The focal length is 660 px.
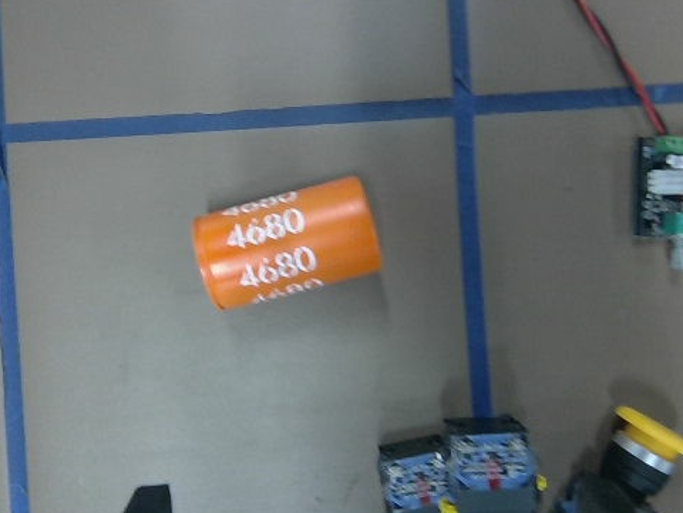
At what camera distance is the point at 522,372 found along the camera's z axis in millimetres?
341

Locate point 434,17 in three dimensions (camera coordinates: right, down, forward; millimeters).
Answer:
(48, -122, 341)

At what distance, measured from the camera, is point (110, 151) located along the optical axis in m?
0.337

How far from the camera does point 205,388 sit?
1.109 feet

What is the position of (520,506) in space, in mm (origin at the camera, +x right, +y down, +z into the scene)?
(76, 106, 282)

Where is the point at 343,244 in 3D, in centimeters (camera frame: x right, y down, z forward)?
(0.1, -0.5, 29.5)

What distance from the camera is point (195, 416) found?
338 millimetres

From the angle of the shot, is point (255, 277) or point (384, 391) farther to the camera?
point (384, 391)

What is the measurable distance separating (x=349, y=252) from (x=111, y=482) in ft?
0.574

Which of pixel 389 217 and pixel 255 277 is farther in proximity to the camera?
pixel 389 217

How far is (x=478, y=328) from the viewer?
341 millimetres

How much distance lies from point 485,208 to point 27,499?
280 millimetres

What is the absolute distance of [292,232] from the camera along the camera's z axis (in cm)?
29.3

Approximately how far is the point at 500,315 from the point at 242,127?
16.4 centimetres

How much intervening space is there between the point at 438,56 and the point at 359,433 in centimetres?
19.8

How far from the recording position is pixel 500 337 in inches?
13.43

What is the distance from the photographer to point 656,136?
0.335 metres

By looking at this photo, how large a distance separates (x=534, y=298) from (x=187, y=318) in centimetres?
17.9

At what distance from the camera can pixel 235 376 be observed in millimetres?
338

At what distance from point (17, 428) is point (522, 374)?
0.262m

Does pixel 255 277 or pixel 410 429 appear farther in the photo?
pixel 410 429
